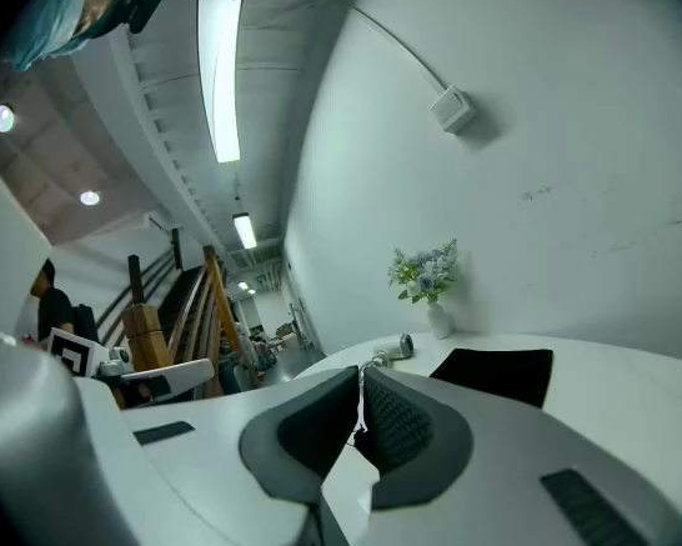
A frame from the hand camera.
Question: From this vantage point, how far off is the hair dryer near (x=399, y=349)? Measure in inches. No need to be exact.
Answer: 21

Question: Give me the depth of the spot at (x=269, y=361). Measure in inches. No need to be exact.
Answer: 141

